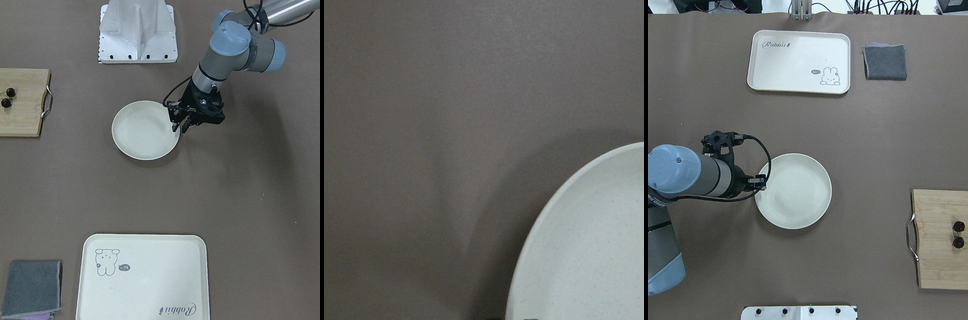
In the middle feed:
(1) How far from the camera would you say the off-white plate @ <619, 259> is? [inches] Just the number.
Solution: 8
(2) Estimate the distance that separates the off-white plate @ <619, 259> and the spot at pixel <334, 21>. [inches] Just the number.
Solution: 8
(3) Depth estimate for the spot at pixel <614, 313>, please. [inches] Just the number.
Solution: 7
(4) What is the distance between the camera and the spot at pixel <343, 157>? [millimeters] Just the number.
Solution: 168
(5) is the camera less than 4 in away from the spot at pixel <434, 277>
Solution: Nope.
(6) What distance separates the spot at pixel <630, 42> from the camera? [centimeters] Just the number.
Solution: 23
